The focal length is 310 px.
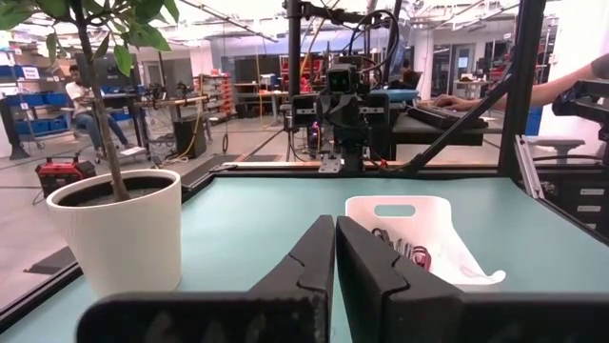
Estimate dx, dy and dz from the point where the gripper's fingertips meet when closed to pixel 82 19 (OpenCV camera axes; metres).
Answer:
(-0.238, -0.176, 0.199)

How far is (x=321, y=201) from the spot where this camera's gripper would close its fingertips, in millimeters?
497

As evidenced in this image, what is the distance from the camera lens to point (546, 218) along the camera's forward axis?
0.480m

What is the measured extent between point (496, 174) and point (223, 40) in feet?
18.218

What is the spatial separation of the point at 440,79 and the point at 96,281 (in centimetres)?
509.4

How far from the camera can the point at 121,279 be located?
35.8 centimetres

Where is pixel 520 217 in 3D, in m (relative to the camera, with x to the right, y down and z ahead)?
(0.342, 0.069, 0.490)

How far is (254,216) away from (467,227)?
365 mm

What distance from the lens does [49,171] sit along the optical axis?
3994mm

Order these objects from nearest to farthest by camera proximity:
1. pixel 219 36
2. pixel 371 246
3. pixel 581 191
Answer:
pixel 371 246 → pixel 581 191 → pixel 219 36

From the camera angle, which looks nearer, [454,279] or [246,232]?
[454,279]

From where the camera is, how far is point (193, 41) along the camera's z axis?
5345 millimetres

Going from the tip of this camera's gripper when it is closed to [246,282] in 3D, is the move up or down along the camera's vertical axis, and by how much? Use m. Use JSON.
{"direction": "down", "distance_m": 0.118}

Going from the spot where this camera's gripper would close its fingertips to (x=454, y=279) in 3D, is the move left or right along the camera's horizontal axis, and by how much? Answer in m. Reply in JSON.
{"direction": "right", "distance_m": 0.160}

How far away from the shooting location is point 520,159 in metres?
0.671

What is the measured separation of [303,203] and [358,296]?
1.747ft

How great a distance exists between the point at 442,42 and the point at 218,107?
380.0 cm

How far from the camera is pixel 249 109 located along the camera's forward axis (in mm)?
5700

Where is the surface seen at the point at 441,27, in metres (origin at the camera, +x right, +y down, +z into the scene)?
(1.949, -2.148, 4.450)

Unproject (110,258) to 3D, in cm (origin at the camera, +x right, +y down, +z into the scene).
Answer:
(-22.2, 9.5, 34.6)

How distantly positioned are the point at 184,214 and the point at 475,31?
5.110 meters

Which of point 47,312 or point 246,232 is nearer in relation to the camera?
point 47,312

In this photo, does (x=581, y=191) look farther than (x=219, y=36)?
No

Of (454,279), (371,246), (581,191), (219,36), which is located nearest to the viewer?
(371,246)

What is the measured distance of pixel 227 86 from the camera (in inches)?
215.94

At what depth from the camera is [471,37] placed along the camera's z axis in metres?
4.438

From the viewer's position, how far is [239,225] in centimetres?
54.9
